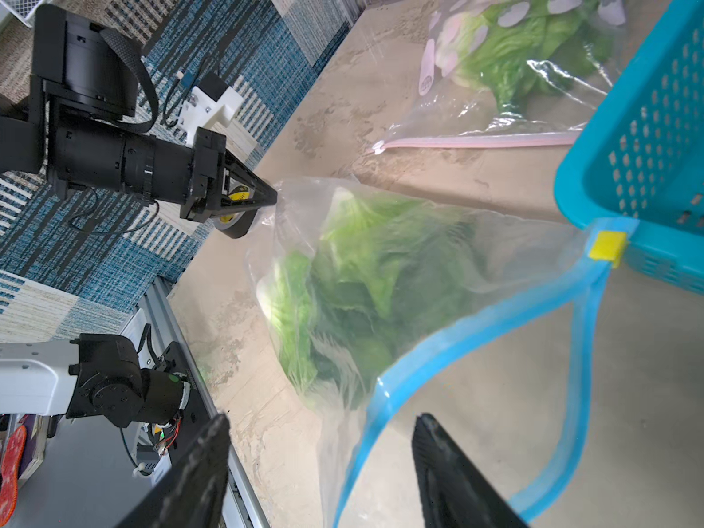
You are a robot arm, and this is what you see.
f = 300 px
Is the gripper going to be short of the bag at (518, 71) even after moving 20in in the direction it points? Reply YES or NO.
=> NO.
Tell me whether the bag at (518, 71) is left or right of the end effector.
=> Hmm, right.
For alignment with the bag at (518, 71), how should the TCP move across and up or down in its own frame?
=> Go 6.9in to the right and 4.4in up.
